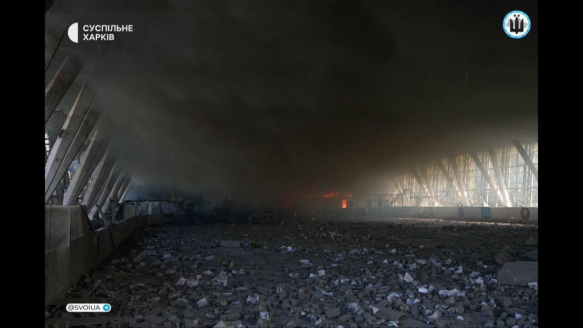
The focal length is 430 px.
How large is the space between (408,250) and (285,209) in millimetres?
37057

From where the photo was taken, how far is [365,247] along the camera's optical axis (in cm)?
1383

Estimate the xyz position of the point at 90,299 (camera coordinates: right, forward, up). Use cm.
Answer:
(-269, 571, -180)

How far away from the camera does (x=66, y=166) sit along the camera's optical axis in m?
14.1

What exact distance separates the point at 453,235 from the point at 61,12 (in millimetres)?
17066

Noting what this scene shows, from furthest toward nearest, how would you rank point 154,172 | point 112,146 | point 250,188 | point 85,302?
point 250,188, point 154,172, point 112,146, point 85,302

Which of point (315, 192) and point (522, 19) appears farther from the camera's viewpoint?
point (315, 192)

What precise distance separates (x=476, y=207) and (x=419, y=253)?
912 inches

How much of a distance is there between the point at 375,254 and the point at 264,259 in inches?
122

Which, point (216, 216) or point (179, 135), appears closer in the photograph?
point (179, 135)

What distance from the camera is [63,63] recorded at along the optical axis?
961 cm

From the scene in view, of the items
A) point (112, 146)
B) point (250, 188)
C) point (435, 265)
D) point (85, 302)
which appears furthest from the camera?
point (250, 188)

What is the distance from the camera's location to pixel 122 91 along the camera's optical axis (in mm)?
12531

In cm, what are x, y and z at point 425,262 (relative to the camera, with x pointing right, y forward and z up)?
(312, 992, -229)

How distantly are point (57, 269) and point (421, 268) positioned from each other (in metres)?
6.92

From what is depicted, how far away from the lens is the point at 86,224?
8633mm

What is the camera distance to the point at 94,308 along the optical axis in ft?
13.5

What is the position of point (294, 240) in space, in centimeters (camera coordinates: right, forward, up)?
(10, 1753, -313)

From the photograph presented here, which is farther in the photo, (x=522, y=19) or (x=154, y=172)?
(x=154, y=172)

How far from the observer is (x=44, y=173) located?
12.7ft

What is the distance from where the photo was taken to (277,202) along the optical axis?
58.3 m

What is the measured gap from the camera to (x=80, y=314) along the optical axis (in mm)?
4867

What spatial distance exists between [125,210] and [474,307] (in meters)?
18.1
